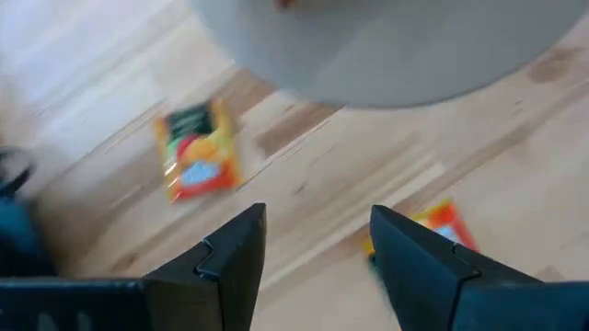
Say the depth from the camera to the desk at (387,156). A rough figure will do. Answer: 23 centimeters
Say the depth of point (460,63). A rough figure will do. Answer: 23 centimeters
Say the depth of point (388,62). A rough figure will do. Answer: 24 centimeters
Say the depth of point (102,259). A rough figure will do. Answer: 26 centimeters
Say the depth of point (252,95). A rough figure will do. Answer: 25 centimeters
